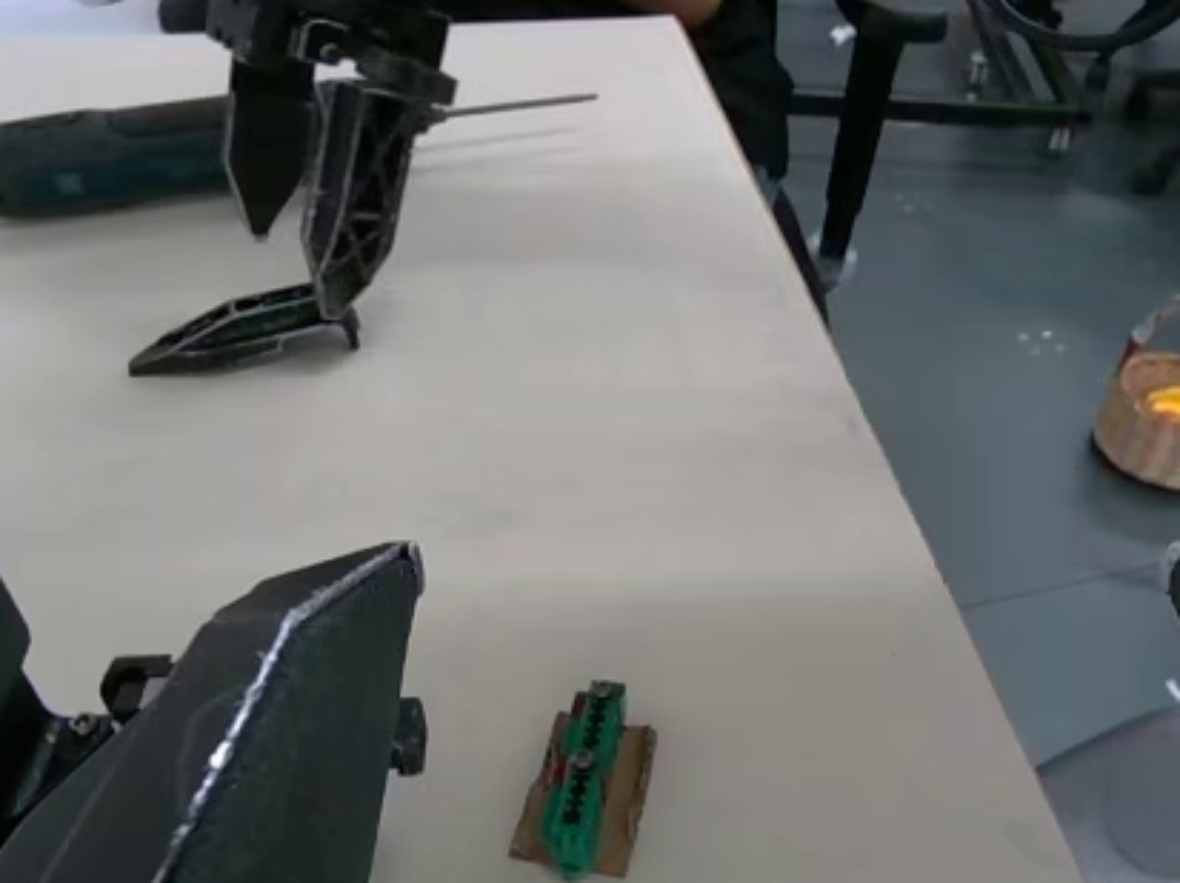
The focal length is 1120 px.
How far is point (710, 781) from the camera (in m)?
0.274
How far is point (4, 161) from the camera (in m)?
0.423
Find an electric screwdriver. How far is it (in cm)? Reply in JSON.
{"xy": [95, 150], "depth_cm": 43.2}
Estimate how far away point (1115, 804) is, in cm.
42.3
